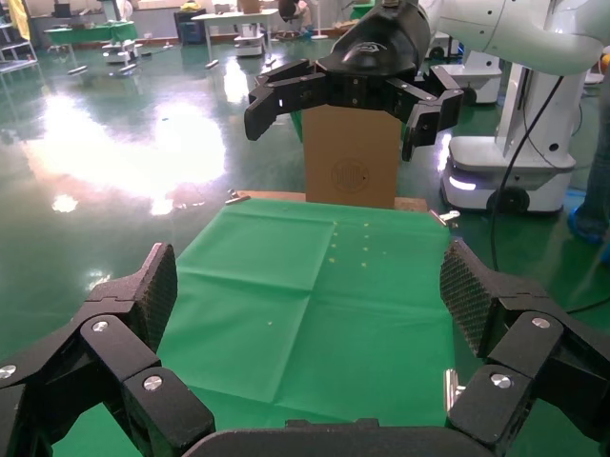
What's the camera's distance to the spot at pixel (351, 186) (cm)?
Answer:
168.8 centimetres.
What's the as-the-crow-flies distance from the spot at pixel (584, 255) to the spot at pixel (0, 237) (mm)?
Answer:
2887 millimetres.
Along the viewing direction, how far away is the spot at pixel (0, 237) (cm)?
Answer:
213.2 centimetres.
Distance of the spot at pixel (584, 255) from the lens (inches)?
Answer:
74.3 inches.
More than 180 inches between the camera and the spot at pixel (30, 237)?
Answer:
No.
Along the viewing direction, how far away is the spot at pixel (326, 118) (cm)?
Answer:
152.6 centimetres.
